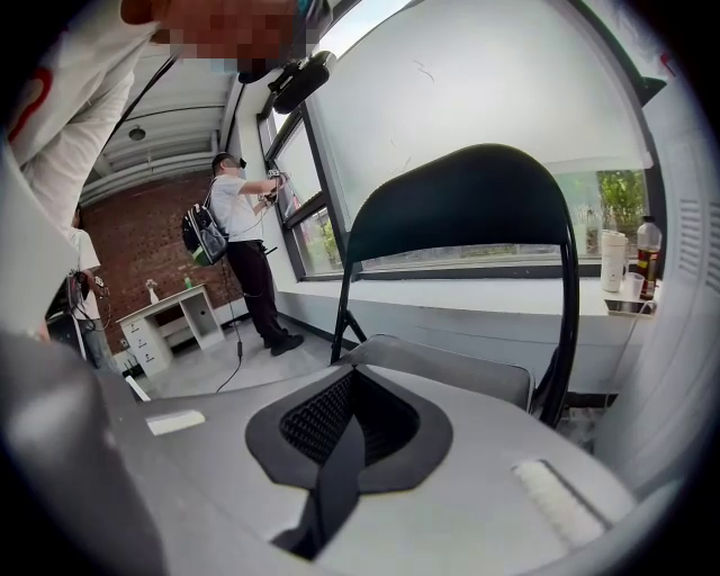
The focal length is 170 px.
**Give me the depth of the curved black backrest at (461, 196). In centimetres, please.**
That's 22.9 centimetres.

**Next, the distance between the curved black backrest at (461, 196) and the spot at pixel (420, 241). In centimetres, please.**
That's roughly 10.4 centimetres.

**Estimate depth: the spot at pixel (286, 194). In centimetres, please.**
The camera is 157.7 centimetres from the spot at pixel (286, 194).

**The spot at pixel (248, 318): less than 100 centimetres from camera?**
No.

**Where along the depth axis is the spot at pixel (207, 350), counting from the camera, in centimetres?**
Around 146.6 centimetres.

